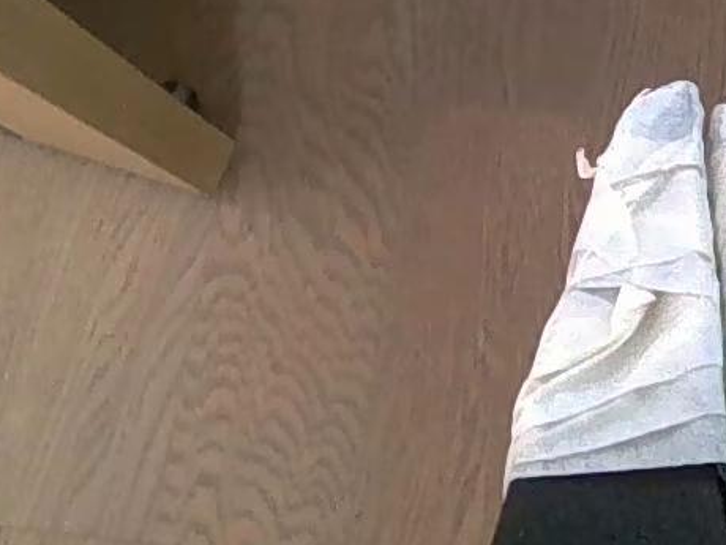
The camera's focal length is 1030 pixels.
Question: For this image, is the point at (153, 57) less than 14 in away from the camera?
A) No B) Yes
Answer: A

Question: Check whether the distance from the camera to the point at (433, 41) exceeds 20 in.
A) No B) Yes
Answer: B

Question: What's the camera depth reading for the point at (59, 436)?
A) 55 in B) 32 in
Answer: B

